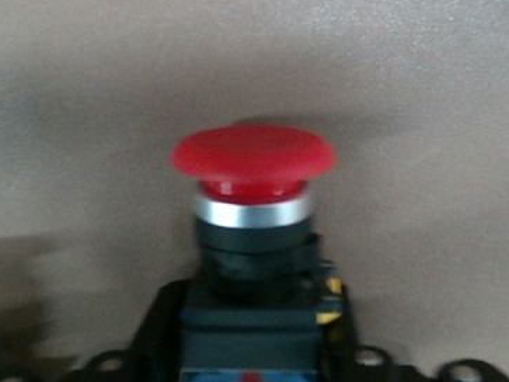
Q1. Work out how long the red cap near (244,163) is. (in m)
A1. 0.039 metres.

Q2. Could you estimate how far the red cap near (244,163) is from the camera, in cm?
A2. 12.6 centimetres.

